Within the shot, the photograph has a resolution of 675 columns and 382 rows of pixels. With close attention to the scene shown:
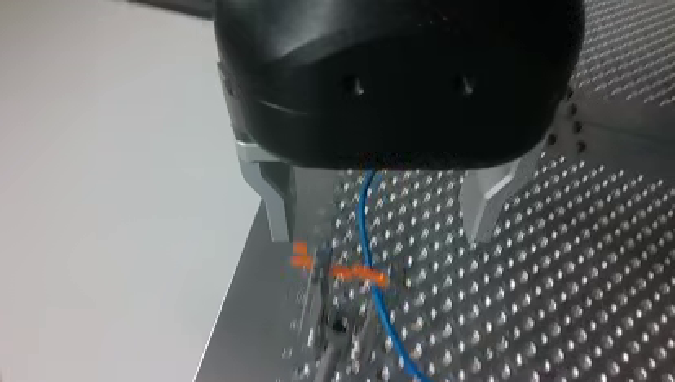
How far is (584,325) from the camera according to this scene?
36.0 centimetres

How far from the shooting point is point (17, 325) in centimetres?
30.6

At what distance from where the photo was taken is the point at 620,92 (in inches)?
22.81

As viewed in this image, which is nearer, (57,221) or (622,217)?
(57,221)

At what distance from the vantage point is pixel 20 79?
459mm

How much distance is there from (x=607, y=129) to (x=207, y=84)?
0.42 metres

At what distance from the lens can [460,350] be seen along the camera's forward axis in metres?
0.34

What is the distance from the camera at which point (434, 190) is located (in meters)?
0.43

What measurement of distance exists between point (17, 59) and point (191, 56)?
15.9 cm

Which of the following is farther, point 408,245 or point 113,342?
point 408,245

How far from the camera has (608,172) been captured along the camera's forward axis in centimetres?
48.2

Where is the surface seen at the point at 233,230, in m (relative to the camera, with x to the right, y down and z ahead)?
(-0.079, 0.030, 0.378)

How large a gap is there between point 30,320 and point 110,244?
0.227 ft

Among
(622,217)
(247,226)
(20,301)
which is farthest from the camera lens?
(622,217)

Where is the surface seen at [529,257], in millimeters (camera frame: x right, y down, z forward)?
(154, 53, 396)

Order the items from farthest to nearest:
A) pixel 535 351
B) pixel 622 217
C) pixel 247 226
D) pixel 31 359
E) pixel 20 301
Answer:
pixel 622 217, pixel 247 226, pixel 535 351, pixel 20 301, pixel 31 359

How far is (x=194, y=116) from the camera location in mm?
462

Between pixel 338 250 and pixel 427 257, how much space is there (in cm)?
7.0

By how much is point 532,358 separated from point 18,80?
49.0 cm

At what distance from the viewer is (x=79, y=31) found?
0.52 meters

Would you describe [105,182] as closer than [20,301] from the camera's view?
No

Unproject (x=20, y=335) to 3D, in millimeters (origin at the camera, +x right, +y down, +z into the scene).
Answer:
(-193, 88, 303)

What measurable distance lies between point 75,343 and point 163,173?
0.495 ft
